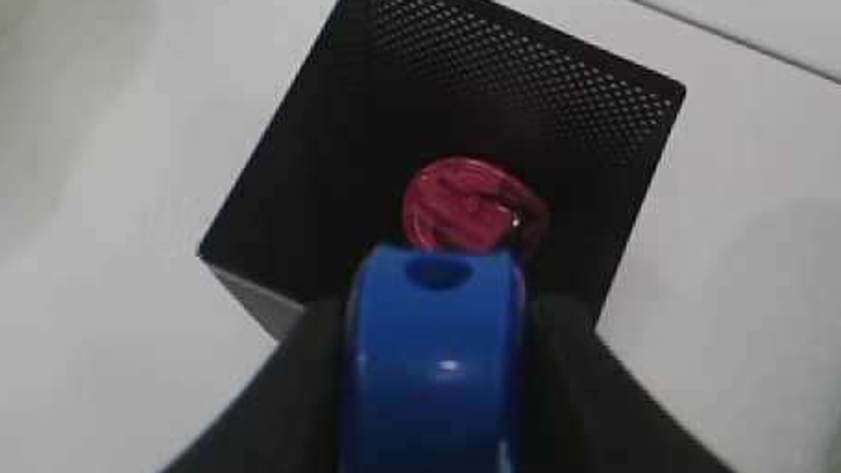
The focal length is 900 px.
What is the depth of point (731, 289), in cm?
27.7
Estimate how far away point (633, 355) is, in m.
0.27
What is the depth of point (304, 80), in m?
0.18
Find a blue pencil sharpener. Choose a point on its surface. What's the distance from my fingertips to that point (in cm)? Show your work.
Where the fingertips would meet: at (431, 323), depth ≈ 12.1 cm
Blue pencil sharpener: at (431, 416), depth ≈ 9.7 cm
Forward = object depth - fingertip depth = 9.7 - 12.1 = -2.4 cm
Right of the fingertips ≈ 0.0 cm
Down from the fingertips ≈ 0.5 cm
Distance = √(forward² + right² + down²) = √((-2.4)² + 0.0² + 0.5²) = 2.5 cm
